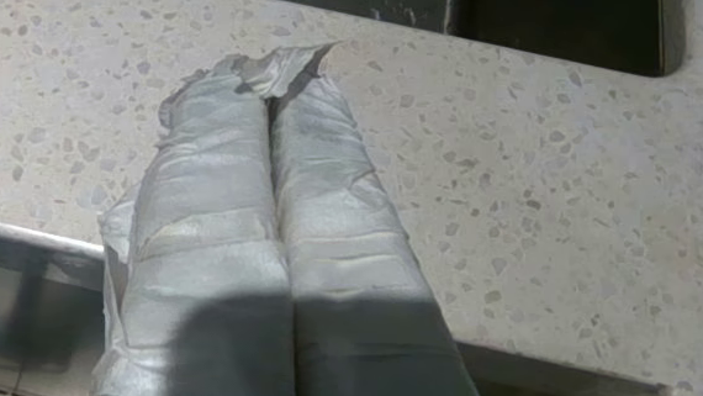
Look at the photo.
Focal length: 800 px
**Question:** Estimate how far from the lens pixel [563, 284] is.
[a] 24 cm
[b] 48 cm
**Answer:** [a] 24 cm

**Question:** Estimate how far from the lens pixel [497, 363] is.
[a] 24 cm
[b] 43 cm
**Answer:** [a] 24 cm

**Question:** Estimate how far from the lens pixel [572, 212] is.
[a] 47 cm
[b] 13 cm
[c] 25 cm
**Answer:** [c] 25 cm

**Question:** Estimate how far from the lens pixel [561, 218] is.
[a] 37 cm
[b] 54 cm
[c] 25 cm
[d] 79 cm
**Answer:** [c] 25 cm

**Question:** Estimate how far from the lens pixel [434, 70] is.
[a] 56 cm
[b] 26 cm
**Answer:** [b] 26 cm

**Question:** Estimate how far from the lens pixel [267, 19] is.
[a] 86 cm
[b] 26 cm
[c] 14 cm
[d] 47 cm
**Answer:** [b] 26 cm

**Question:** Can you tell how far pixel [523, 207] is from the camera?
[a] 25 cm
[b] 83 cm
[c] 45 cm
[d] 151 cm
**Answer:** [a] 25 cm

